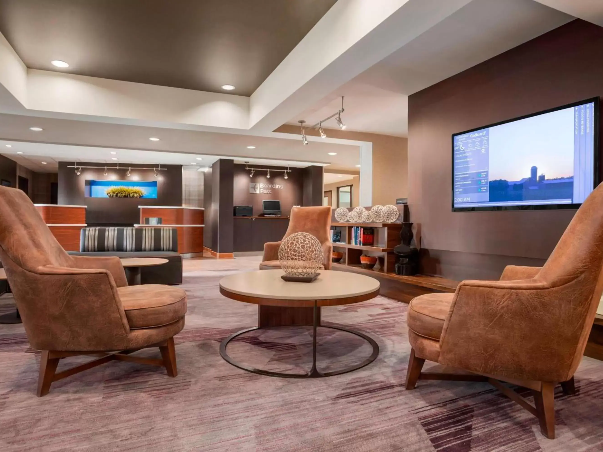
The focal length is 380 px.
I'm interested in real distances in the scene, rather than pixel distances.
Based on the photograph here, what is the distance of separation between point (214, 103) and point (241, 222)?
14.7 ft

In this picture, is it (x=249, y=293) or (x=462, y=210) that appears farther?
(x=462, y=210)

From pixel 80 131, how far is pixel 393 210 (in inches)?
202

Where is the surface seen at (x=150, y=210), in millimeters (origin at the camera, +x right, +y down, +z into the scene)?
(-3719, -370, 9336)

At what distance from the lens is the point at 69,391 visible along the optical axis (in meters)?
1.97

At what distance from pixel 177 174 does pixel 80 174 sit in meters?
2.75

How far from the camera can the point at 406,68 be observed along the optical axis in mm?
4170

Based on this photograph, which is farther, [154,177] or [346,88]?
[154,177]

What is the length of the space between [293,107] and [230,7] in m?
1.66

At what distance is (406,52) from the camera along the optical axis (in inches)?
150

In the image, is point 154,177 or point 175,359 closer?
point 175,359

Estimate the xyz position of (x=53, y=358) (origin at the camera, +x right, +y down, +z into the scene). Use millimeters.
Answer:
(-1277, 684, 1954)

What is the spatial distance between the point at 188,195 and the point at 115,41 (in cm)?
857

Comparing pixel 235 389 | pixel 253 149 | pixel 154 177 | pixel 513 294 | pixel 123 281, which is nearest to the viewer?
pixel 513 294

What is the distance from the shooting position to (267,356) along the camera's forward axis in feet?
8.23

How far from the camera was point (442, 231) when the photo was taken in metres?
4.35

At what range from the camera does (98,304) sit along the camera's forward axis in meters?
1.90

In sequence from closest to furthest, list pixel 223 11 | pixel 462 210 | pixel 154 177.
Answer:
pixel 223 11
pixel 462 210
pixel 154 177

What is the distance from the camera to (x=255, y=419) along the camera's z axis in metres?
1.70

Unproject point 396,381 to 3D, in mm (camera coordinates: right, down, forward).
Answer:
(536, 873, 2117)

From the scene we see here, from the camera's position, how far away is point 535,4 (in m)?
2.88

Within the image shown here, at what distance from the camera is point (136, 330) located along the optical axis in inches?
78.0

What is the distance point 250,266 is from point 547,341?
6.22m
